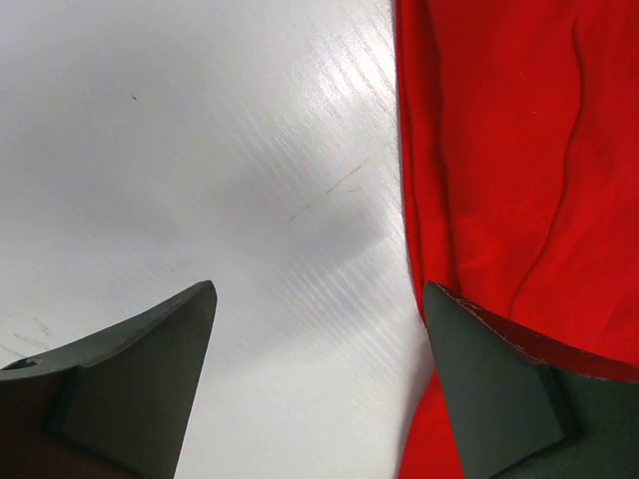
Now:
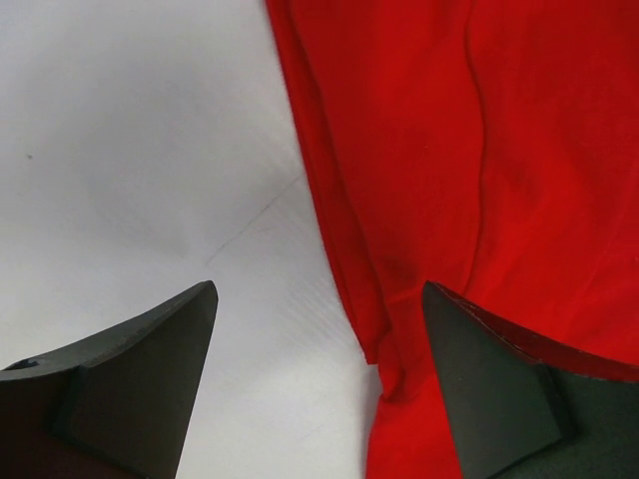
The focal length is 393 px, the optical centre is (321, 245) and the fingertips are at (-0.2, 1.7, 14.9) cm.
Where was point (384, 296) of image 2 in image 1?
[458, 263]
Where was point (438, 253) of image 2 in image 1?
[518, 220]
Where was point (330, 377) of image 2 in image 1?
[386, 348]
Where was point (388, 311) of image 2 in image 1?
[460, 279]
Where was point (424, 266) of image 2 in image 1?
[504, 231]
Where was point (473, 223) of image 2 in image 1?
[554, 191]
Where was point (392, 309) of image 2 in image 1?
[463, 277]
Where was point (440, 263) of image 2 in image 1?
[520, 229]
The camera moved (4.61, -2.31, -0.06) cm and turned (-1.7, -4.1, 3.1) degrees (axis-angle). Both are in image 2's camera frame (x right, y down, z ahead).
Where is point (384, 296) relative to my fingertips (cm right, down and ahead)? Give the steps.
Match in image 1: (458, 263)
Lens distortion: small
With the camera's turn undone = (458, 263) rotated by (1.7, 4.1, -3.1) degrees = (491, 243)
Disparity in x = 491 − 384 = 107 px
Pixels from centre = 491 − 321 = 170 px
Depth = (focal length × move right − pixels from centre × move ahead) ÷ disparity = (393 × 4.61 − 170 × (-0.06)) ÷ 107 = (1811.73 − (-10.2)) ÷ 107 = 1821.93 ÷ 107 = 17.0 cm
Right of the camera = (x − centre x) × depth ÷ focal length = (384 − 321) × 17.0 ÷ 393 = 2.7 cm
Down from the camera = (y − centre y) × depth ÷ focal length = (296 − 245) × 17.0 ÷ 393 = 2.2 cm
Offset = (right, down, depth) − fingertips = (2.7, 2.2, 17.0) − (-0.2, 1.7, 14.9) = (2.9, 0.5, 2.1) cm
If I closed now, would that point be between the fingertips? no
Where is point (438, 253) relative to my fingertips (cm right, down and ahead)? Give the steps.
Match in image 1: (518, 220)
Lens distortion: small
With the camera's turn undone = (518, 220) rotated by (1.7, 4.1, -3.1) degrees = (553, 195)
Disparity in x = 553 − 438 = 115 px
Pixels from centre = 553 − 321 = 232 px
Depth = (focal length × move right − pixels from centre × move ahead) ÷ disparity = (393 × 4.61 − 232 × (-0.06)) ÷ 115 = (1811.73 − (-13.92)) ÷ 115 = 1825.65 ÷ 115 = 15.9 cm
Right of the camera = (x − centre x) × depth ÷ focal length = (438 − 321) × 15.9 ÷ 393 = 4.7 cm
Down from the camera = (y − centre y) × depth ÷ focal length = (253 − 245) × 15.9 ÷ 393 = 0.3 cm
Offset = (right, down, depth) − fingertips = (4.7, 0.3, 15.9) − (-0.2, 1.7, 14.9) = (4.9, -1.4, 1.0) cm
If I closed now, would that point be between the fingertips? no
